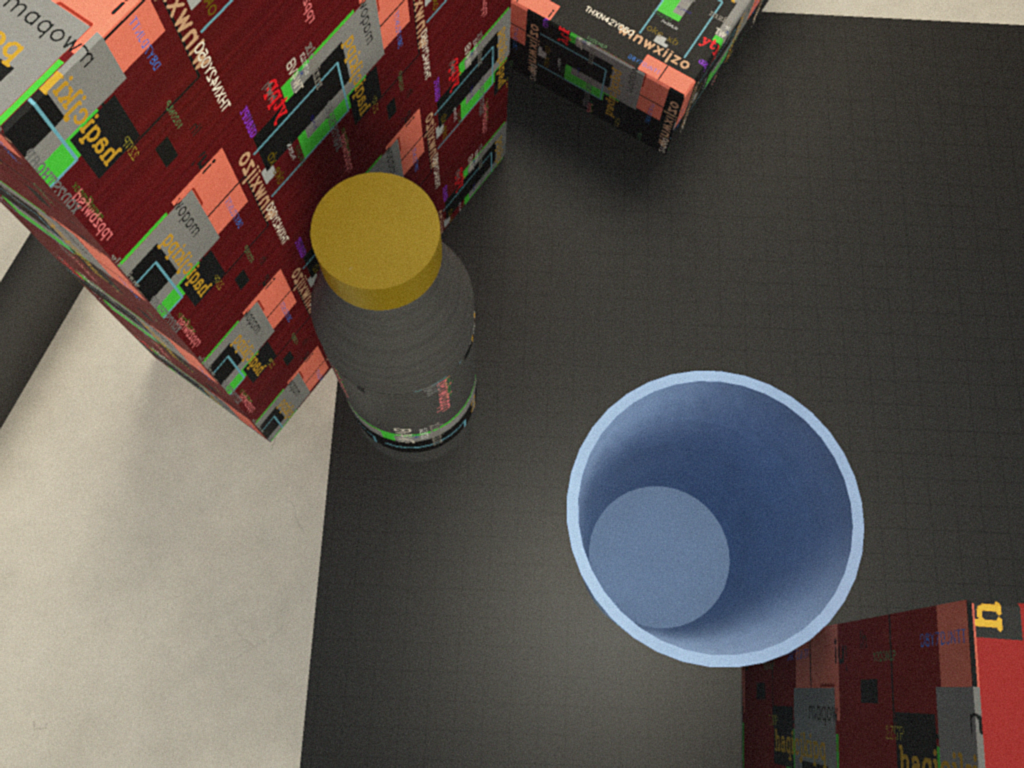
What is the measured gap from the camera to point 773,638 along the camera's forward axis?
262mm

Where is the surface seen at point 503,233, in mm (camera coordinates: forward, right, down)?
(388, -3, -59)

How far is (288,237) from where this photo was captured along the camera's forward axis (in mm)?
272

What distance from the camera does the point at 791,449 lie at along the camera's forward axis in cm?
28.6

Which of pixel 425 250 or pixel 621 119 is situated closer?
pixel 425 250

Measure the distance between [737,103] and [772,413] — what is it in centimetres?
18.0

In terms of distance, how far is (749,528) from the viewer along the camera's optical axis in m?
0.330

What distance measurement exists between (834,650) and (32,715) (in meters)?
0.260

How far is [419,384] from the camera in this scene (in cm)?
27.3

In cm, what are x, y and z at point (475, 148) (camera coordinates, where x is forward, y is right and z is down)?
(36.1, -1.3, -8.7)

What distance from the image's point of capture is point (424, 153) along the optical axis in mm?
321

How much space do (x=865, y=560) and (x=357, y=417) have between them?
0.616 ft

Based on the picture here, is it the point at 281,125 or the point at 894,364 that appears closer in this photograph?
the point at 281,125

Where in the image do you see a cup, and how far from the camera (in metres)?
(715, 519), 0.352 metres

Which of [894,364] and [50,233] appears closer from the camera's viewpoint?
[50,233]

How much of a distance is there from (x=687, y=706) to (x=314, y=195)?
0.209m

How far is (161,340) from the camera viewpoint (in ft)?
0.958

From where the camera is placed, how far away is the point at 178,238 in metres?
0.224
